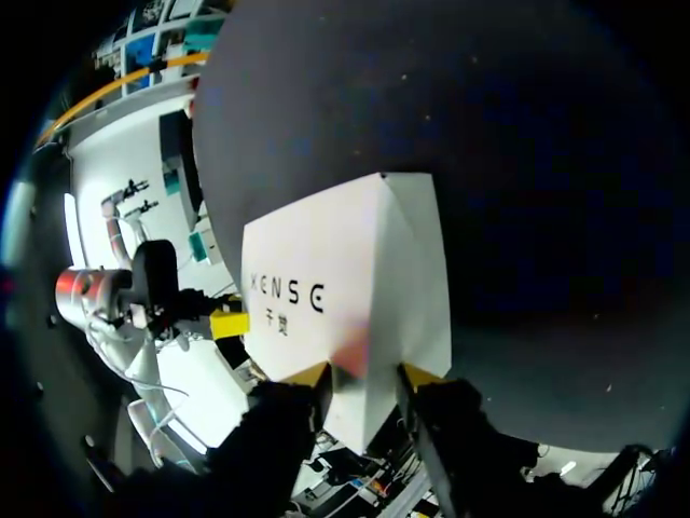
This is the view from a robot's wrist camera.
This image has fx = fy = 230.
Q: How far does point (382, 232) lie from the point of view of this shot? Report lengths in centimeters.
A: Roughly 8.8 cm from the viewpoint.
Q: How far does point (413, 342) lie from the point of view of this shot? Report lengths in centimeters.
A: Roughly 10.8 cm from the viewpoint.
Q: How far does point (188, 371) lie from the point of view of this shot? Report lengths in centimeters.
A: Roughly 234.3 cm from the viewpoint.
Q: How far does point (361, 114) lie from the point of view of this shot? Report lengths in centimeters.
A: Roughly 11.9 cm from the viewpoint.
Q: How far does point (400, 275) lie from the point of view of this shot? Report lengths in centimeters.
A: Roughly 9.6 cm from the viewpoint.
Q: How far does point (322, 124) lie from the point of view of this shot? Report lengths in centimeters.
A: Roughly 14.3 cm from the viewpoint.
